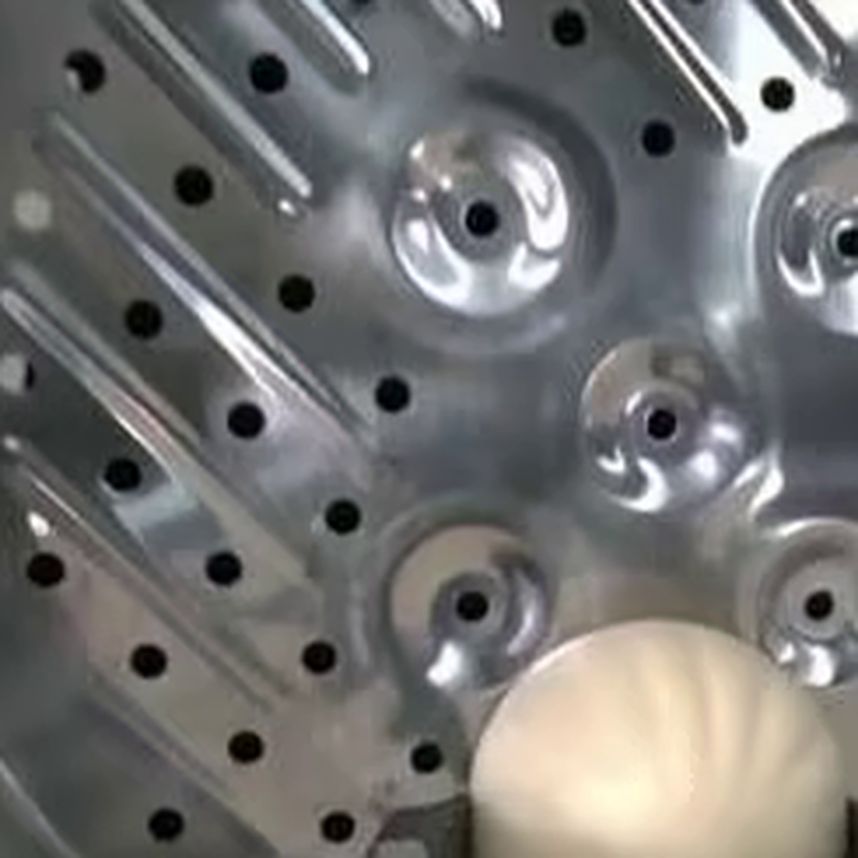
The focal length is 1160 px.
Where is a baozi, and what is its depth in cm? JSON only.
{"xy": [646, 782], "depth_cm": 21.9}
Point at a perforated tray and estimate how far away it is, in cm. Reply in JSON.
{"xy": [663, 436], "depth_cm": 23.0}
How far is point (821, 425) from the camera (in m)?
0.23
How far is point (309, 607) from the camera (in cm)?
22.2
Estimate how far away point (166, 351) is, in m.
0.21
